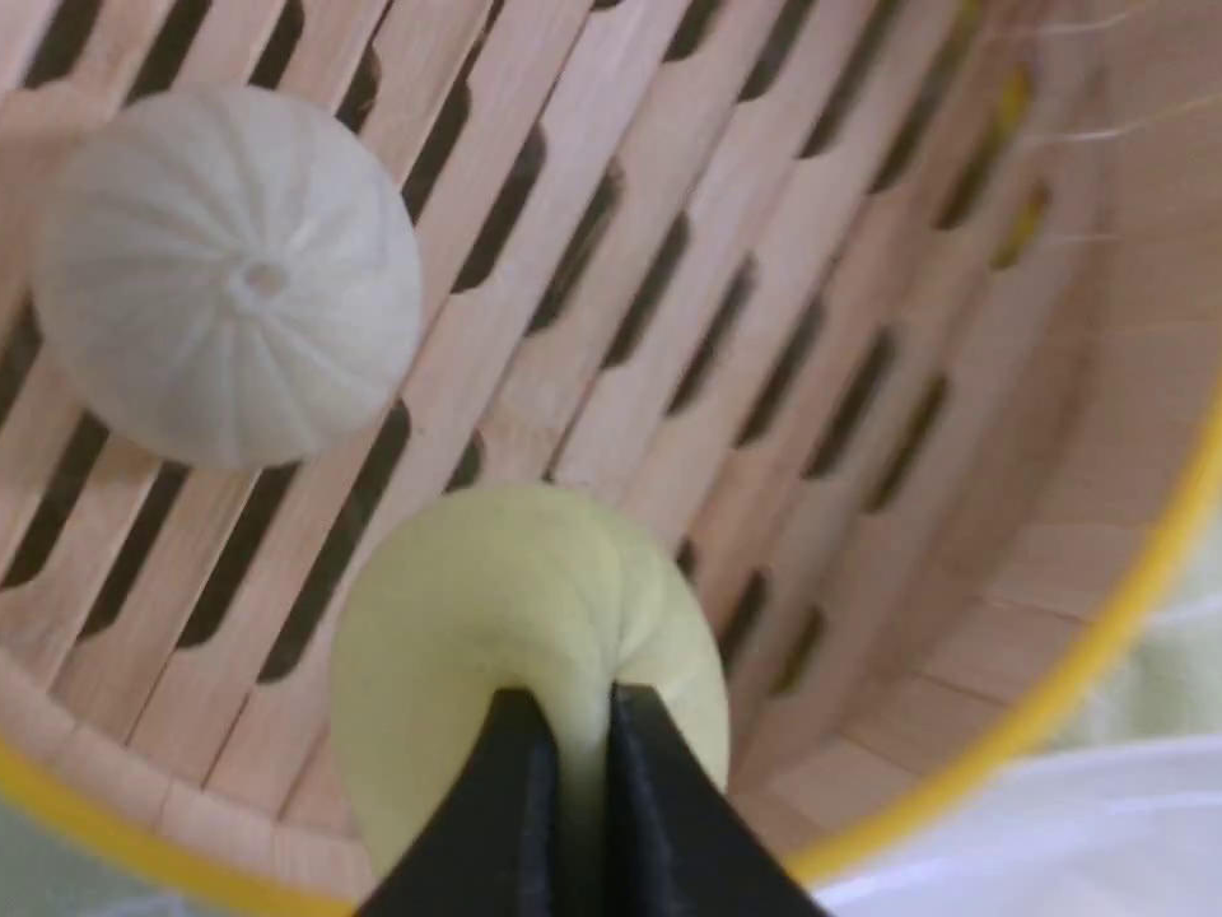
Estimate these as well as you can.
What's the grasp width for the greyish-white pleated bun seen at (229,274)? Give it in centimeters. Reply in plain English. The breadth of the greyish-white pleated bun seen at (229,274) is about 5.1cm.
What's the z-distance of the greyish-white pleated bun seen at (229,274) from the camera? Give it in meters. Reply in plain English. The distance from the camera to the greyish-white pleated bun seen at (229,274) is 0.146m.
